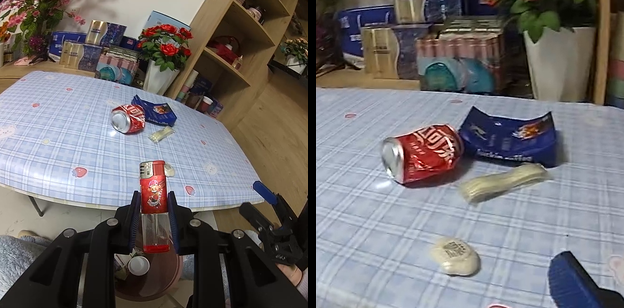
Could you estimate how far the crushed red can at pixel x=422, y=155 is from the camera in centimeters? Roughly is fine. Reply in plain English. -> Roughly 44 cm from the viewpoint.
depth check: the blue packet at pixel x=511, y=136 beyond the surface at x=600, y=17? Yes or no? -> No
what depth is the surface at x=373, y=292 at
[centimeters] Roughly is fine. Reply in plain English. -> 28 cm.
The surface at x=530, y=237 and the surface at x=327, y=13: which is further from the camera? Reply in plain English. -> The surface at x=327, y=13 sits farther back.
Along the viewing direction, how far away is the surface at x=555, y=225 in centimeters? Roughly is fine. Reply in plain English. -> It's 37 cm away.
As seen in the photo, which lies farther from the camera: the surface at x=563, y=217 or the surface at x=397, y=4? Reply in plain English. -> Looks like the surface at x=397, y=4.
